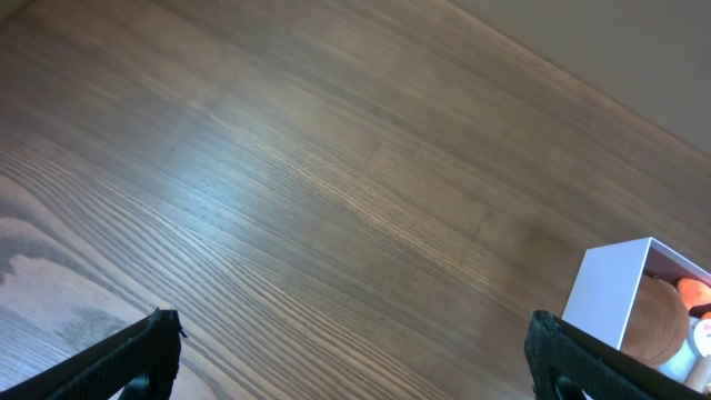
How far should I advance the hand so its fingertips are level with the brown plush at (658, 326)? approx. 20.6 centimeters
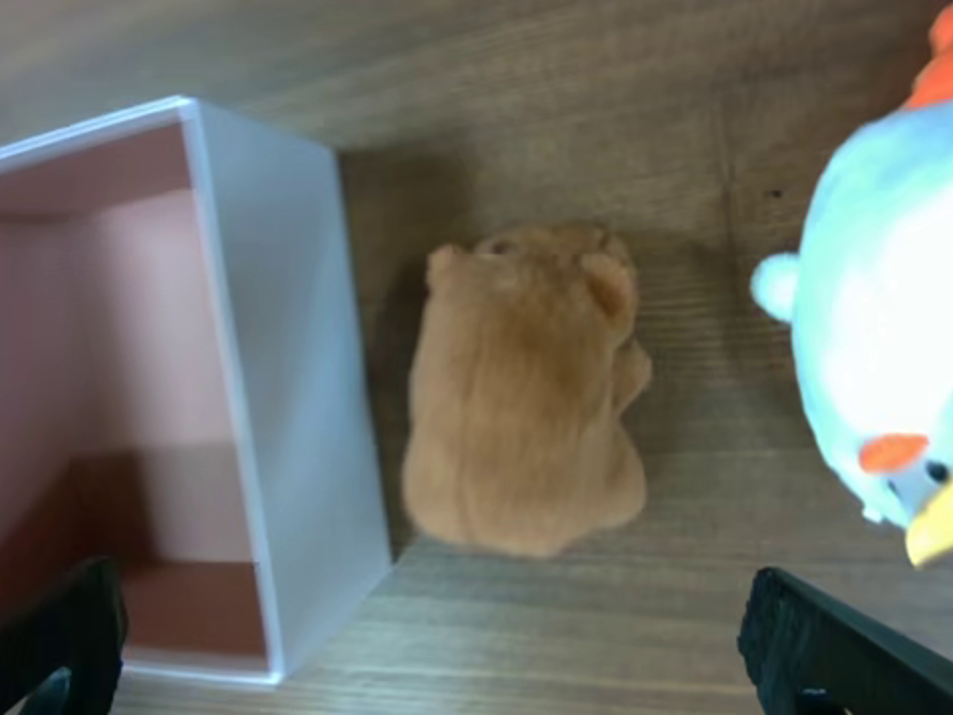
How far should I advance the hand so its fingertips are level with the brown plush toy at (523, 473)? approx. 8.6 centimeters
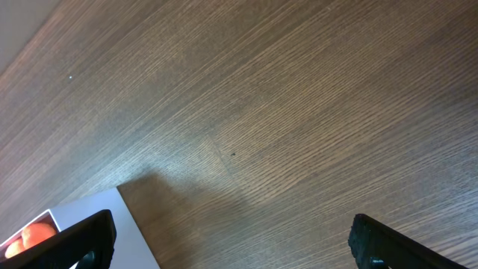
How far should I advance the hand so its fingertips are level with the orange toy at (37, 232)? approx. 12.7 centimeters
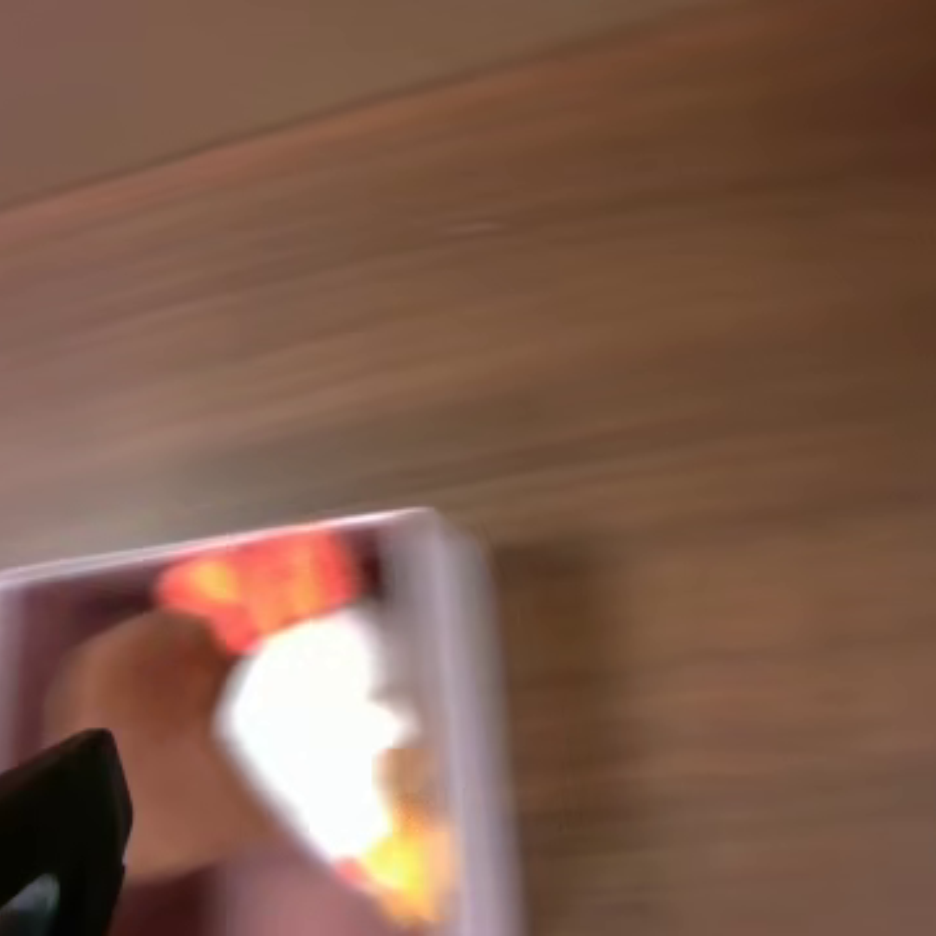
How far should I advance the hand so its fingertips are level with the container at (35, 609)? approx. 22.7 centimeters
